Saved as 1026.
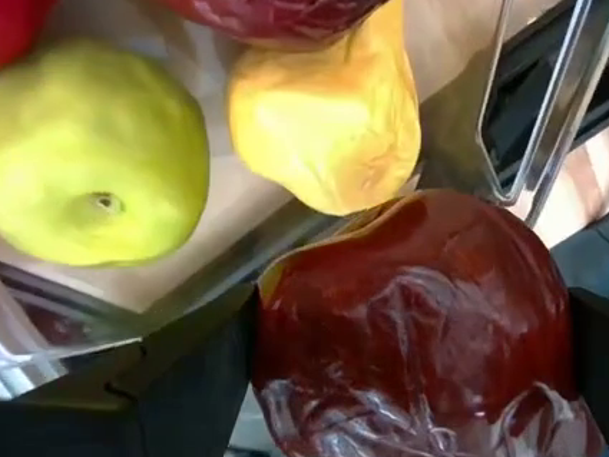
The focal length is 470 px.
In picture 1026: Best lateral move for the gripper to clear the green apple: right.
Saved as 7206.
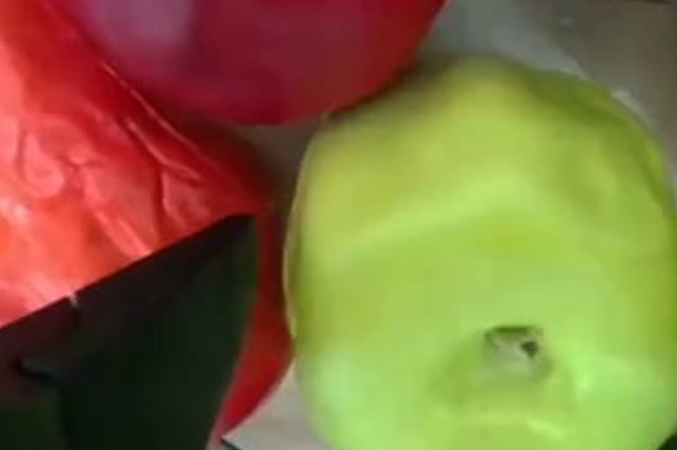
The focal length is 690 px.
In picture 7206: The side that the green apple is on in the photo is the right.
